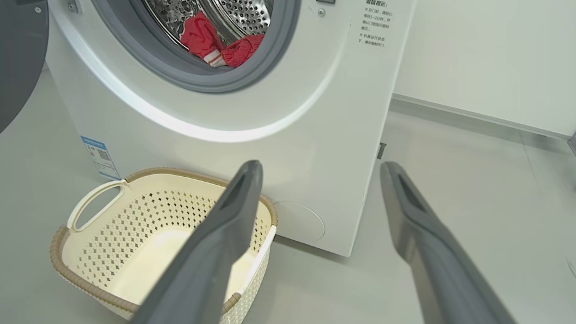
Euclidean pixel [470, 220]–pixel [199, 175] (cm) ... 56.5
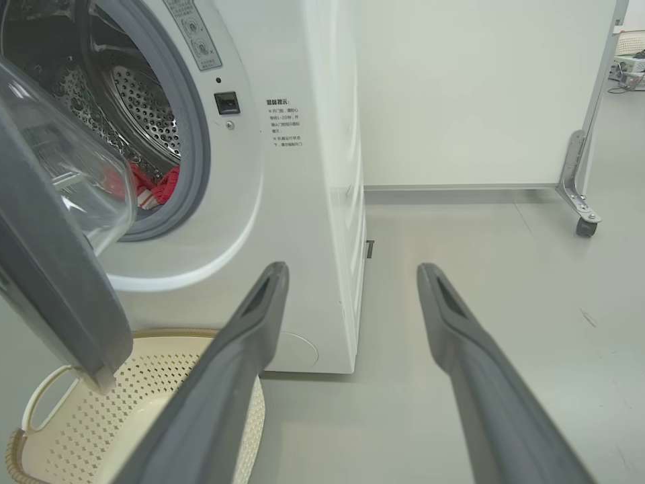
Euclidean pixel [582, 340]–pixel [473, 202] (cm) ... 51.6
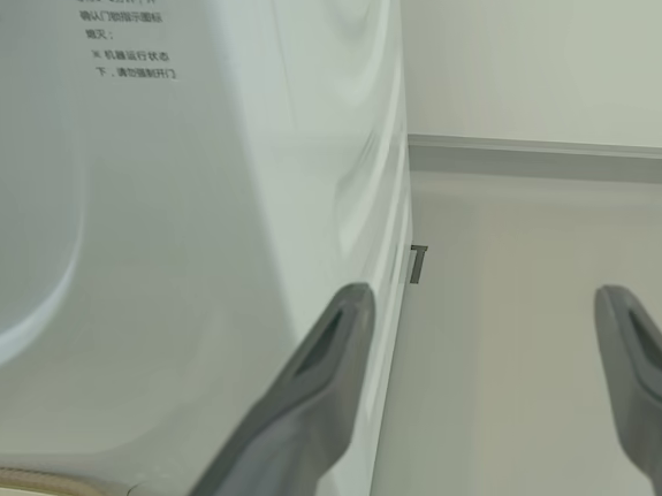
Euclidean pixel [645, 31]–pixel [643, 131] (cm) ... 15.1
